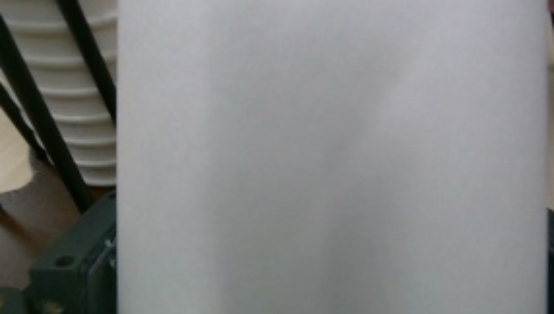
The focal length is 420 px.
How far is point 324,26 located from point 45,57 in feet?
0.45

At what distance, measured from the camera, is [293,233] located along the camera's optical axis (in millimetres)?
54

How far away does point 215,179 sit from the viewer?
5.5cm

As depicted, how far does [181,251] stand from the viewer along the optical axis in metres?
0.06

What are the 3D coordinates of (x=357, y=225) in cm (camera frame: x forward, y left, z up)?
(5.4, -1.0, -0.9)

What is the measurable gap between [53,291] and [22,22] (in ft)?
0.39

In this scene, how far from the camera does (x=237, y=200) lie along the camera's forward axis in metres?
0.06

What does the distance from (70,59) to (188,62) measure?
11.9 centimetres

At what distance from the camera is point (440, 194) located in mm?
54

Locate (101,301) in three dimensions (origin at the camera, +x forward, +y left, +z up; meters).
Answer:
(0.067, 0.029, -0.024)

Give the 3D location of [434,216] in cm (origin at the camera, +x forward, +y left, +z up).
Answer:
(5.4, -2.0, -0.8)

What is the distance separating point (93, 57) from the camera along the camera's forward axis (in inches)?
5.86

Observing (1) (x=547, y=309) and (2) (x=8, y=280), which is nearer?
(1) (x=547, y=309)

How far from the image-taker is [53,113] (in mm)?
173

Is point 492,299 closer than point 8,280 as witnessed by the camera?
Yes

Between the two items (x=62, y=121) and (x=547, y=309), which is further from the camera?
(x=62, y=121)

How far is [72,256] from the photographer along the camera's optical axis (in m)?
0.07

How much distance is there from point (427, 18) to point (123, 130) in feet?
0.15

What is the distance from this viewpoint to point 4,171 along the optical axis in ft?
0.74
